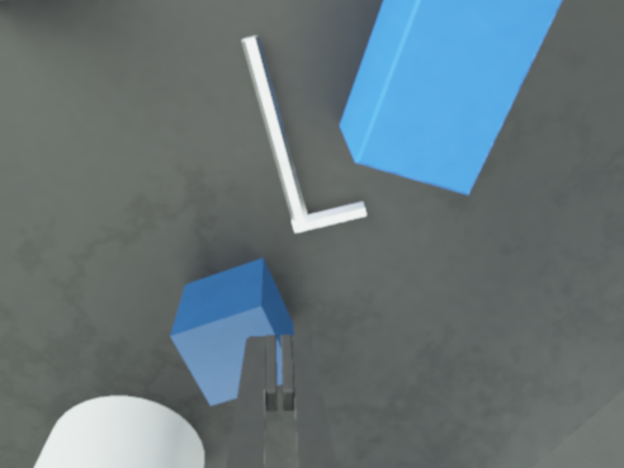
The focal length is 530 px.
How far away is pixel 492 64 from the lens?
0.158 meters

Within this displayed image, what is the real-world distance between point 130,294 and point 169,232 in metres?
0.038

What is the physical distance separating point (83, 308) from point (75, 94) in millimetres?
99

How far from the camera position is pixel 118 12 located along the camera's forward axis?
0.188 m

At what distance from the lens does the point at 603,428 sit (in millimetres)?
1264

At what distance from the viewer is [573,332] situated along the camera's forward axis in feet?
0.863

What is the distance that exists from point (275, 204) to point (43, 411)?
6.50 inches

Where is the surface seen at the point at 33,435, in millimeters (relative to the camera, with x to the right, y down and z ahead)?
(-146, 106, 273)

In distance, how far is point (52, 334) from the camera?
0.246 m

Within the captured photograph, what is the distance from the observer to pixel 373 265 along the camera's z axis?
0.788 ft

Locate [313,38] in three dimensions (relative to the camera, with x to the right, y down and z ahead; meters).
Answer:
(0.001, -0.072, 0.196)

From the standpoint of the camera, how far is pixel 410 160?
0.169m

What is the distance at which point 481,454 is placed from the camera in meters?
0.296

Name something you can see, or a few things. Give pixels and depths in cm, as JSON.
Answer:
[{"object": "hex key", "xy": [283, 147], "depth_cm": 20.8}, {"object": "block", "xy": [227, 324], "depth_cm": 20.4}]

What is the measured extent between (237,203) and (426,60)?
0.328ft
